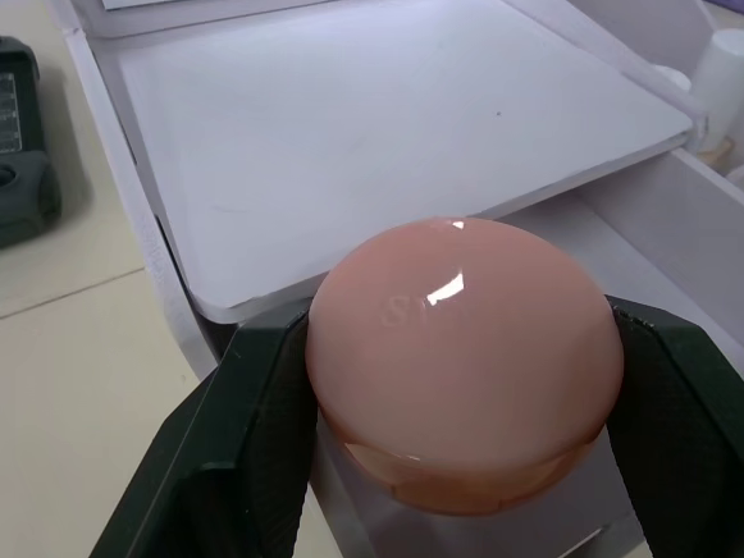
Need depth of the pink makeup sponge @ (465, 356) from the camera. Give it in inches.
3.3 in
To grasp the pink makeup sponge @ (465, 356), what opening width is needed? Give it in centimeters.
5.4 cm
